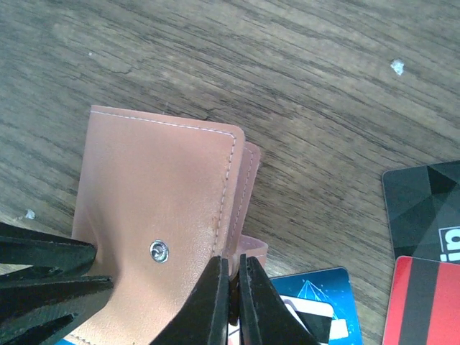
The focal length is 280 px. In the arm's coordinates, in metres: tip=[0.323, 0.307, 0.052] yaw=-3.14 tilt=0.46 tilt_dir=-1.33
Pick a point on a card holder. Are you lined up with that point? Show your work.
Card holder: pixel (165, 188)
Spot straight below the gripper: (233, 273)
Offset right in the picture ≈ -0.026 m
Offset up in the picture ≈ 0.028 m
Picture right, in the arm's axes = (cos(yaw), sin(yaw)) = (cos(-3.14), sin(-3.14)) = (-1.000, -0.002)
Picture up, in the arm's axes = (-sin(yaw), cos(yaw)) = (0.002, -1.000)
Move = offset right × picture right + offset up × picture up = -0.026 × (-1.000, -0.002) + 0.028 × (0.002, -1.000) = (0.026, -0.028) m
Goal = tip + move = (0.323, 0.307) + (0.026, -0.028) = (0.349, 0.279) m
Distance to move = √(0.026² + (-0.028)²) = 0.038 m
Lined up (within 0.02 m)? 0.038 ≥ 0.02, so no
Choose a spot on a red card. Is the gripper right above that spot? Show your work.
Red card: pixel (424, 308)
Spot straight below the gripper: (233, 273)
Offset right in the picture ≈ 0.079 m
Offset up in the picture ≈ -0.023 m
Picture right, in the arm's axes = (cos(yaw), sin(yaw)) = (cos(-3.14), sin(-3.14)) = (-1.000, -0.002)
Picture up, in the arm's axes = (-sin(yaw), cos(yaw)) = (0.002, -1.000)
Move = offset right × picture right + offset up × picture up = 0.079 × (-1.000, -0.002) + (-0.023) × (0.002, -1.000) = (-0.079, 0.023) m
Goal = tip + move = (0.323, 0.307) + (-0.079, 0.023) = (0.244, 0.330) m
Distance to move = √((-0.079)² + 0.023²) = 0.082 m
Lined up (within 0.02 m)? 0.082 ≥ 0.02, so no
